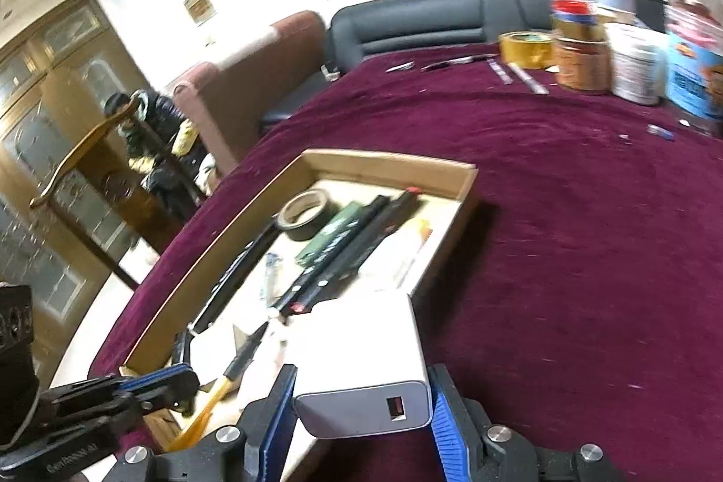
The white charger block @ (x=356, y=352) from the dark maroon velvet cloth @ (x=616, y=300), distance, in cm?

From the white charger block @ (x=356, y=352) to the dark maroon velvet cloth @ (x=616, y=300) it is 17.8 centimetres.

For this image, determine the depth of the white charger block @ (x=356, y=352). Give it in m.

Relative to the camera, the white charger block @ (x=356, y=352) sits at a depth of 0.111 metres.

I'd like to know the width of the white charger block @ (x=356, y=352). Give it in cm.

The width of the white charger block @ (x=356, y=352) is 4.3 centimetres.

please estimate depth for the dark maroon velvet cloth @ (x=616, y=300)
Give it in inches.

The distance from the camera to the dark maroon velvet cloth @ (x=616, y=300) is 6.5 inches.

